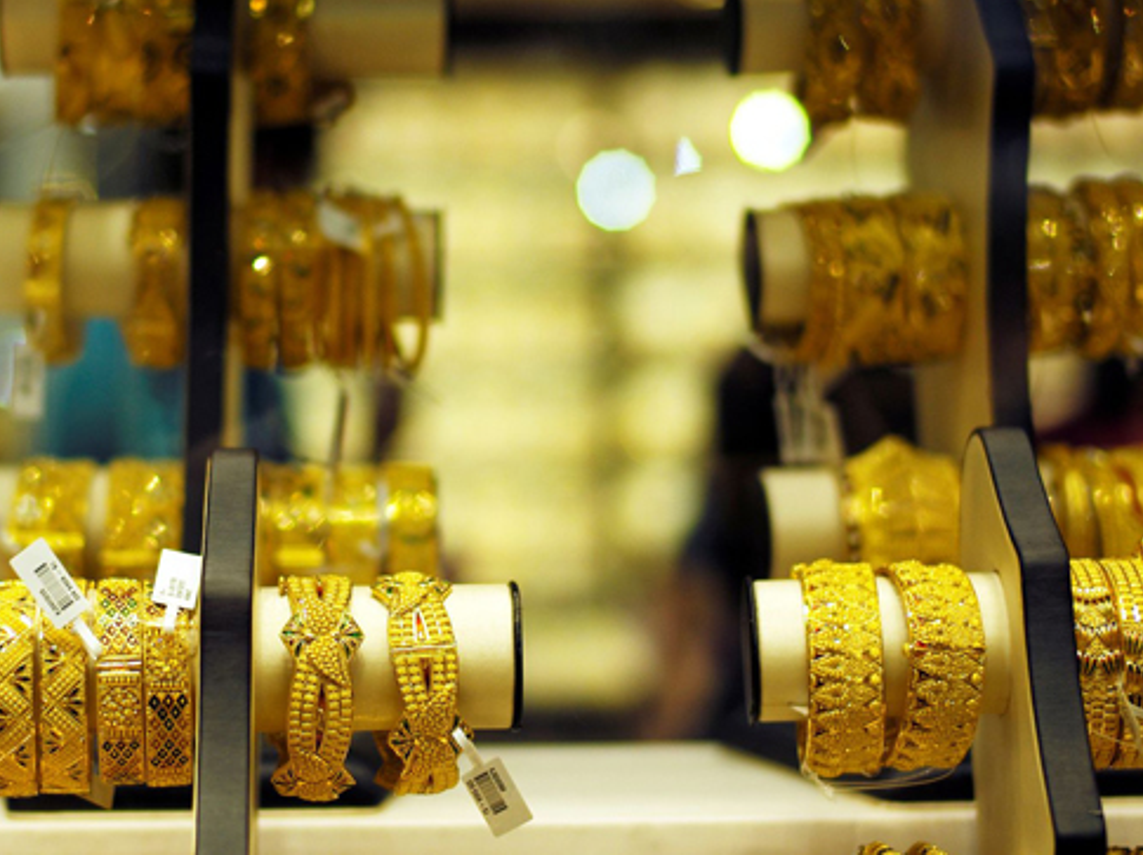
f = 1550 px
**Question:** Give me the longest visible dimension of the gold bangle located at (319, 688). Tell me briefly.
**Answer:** Measured end to end, the gold bangle located at (319, 688) is approximately 6.7 cm.

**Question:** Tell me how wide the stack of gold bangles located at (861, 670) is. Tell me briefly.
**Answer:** The stack of gold bangles located at (861, 670) is roughly 5.3 cm across.

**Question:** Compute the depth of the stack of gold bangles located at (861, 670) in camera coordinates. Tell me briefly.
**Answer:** The stack of gold bangles located at (861, 670) is at a depth of 47.0 cm.

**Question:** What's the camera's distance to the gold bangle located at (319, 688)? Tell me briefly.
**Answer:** The gold bangle located at (319, 688) is at a depth of 45.7 cm.

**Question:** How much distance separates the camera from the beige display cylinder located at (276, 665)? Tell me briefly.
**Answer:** Measured from the camera, the beige display cylinder located at (276, 665) is 47.1 cm away.

